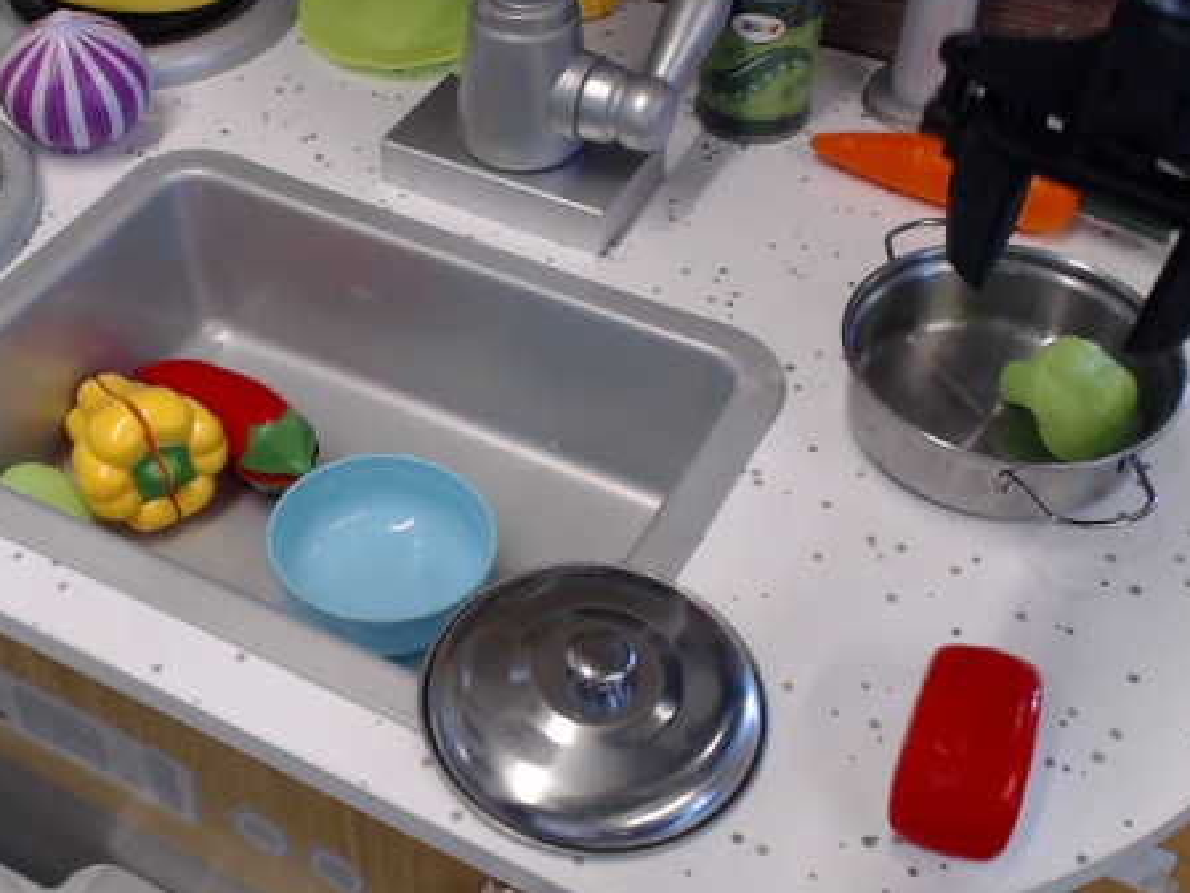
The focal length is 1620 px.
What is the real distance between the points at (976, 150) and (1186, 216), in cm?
5.4
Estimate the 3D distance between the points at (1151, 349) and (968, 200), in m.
0.064
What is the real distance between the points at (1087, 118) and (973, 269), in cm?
6.3
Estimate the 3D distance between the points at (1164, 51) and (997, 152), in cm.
5.2
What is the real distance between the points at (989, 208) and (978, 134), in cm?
2.2
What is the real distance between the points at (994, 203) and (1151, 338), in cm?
5.6
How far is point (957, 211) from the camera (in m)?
0.434
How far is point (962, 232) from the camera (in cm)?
43.9
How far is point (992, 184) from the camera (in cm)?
42.1
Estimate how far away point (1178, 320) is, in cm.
41.9
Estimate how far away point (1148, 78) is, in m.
0.377
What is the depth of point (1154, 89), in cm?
37.9
